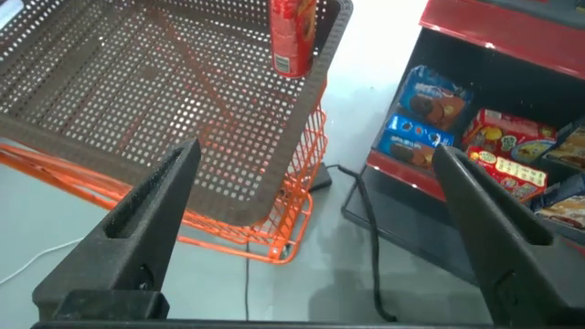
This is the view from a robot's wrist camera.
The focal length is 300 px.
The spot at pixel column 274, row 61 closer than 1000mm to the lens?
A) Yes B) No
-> A
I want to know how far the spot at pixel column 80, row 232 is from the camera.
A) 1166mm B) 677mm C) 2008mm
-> A
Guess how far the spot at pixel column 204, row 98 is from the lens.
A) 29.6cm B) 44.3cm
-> B
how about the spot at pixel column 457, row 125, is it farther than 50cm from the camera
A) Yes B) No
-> A
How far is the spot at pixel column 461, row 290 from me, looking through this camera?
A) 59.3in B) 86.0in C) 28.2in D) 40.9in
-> D
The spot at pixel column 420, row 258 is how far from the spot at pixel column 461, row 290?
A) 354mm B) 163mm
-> B
